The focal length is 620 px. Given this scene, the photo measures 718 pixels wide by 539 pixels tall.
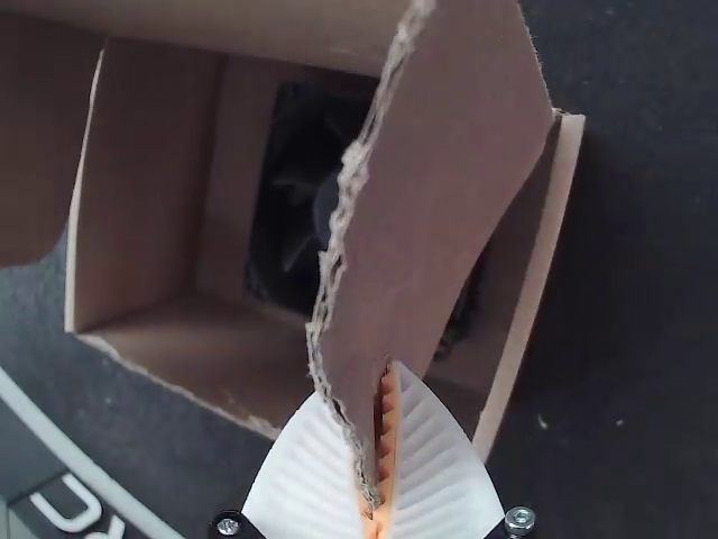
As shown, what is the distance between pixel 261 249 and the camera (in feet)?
0.865

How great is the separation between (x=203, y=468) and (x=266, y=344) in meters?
0.117

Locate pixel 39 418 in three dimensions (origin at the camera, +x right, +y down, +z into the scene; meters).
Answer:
(-0.245, 0.101, 0.390)

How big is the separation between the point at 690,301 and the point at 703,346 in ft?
0.071

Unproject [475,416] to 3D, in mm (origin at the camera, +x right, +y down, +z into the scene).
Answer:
(47, 58, 260)

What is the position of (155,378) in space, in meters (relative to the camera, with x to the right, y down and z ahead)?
(-0.081, 0.037, 0.222)

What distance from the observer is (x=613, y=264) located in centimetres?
23.8

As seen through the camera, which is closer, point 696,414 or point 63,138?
point 63,138

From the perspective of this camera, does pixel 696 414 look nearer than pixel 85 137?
No

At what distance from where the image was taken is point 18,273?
1.207 feet

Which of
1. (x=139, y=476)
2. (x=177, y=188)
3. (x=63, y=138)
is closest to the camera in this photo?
(x=63, y=138)

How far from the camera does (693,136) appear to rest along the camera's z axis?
21.5 cm

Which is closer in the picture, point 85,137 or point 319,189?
point 85,137

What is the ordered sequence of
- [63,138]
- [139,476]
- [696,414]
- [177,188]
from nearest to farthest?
1. [63,138]
2. [696,414]
3. [177,188]
4. [139,476]

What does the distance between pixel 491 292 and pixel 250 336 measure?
0.108 meters

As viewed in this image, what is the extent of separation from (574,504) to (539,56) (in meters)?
0.203

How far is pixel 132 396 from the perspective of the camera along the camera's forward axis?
1.135 ft

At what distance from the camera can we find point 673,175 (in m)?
0.222

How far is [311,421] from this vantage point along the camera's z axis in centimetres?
12.8

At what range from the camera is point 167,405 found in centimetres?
33.7

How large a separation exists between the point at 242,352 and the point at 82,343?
161mm

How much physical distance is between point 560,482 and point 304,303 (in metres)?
0.144

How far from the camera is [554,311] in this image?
251mm
